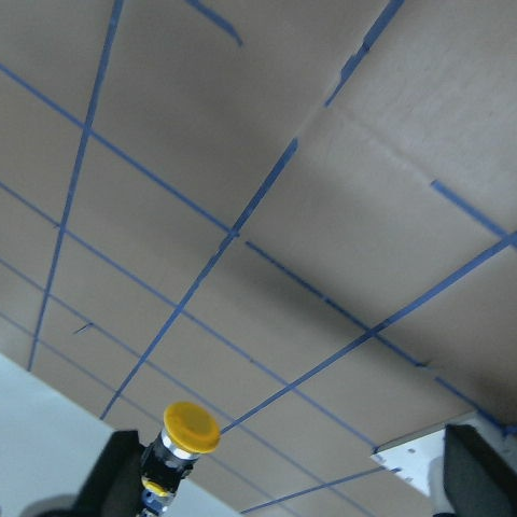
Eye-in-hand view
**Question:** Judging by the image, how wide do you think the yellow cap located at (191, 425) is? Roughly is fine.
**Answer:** I'd estimate 4 centimetres.

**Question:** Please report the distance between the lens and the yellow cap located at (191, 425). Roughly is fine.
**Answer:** Roughly 38 centimetres from the viewpoint.

